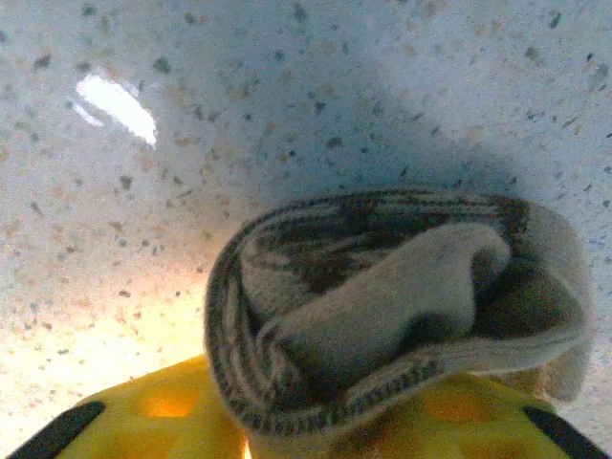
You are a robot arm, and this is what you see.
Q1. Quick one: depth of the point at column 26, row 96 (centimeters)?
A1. 6.4 cm

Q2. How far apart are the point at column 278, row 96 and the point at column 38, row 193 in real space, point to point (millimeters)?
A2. 54 mm

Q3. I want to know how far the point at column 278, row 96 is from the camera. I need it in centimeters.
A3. 6.9 cm

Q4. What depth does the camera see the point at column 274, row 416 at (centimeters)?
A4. 6.3 cm

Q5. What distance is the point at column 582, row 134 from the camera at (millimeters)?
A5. 81 mm

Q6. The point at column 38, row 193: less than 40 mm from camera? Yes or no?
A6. no

